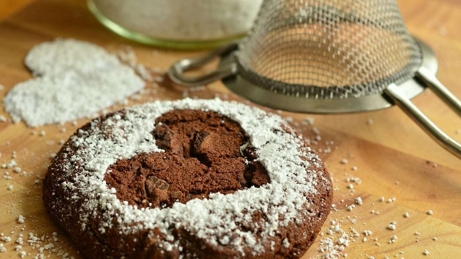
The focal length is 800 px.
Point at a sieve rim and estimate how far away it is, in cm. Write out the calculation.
Position in the image: (325, 103)
Endpoints: (231, 90), (425, 85)
Size in the image = √((425 − 231)² + (90 − 85)²) = 194 px
Physical size ≈ 7.1 cm
Depth = focal length × physical size ÷ size in the image = 800 × 7.1 ÷ 194 = 29.3 cm
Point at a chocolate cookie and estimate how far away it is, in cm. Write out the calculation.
Position in the image: (188, 184)
Endpoints: (45, 182), (331, 189)
Size in the image = √((331 − 45)² + (189 − 182)²) = 286 px
Physical size ≈ 8.6 cm
Depth = focal length × physical size ÷ size in the image = 800 × 8.6 ÷ 286 = 24.1 cm
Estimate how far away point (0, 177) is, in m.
0.262
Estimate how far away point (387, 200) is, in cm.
25.7
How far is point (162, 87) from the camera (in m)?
0.311
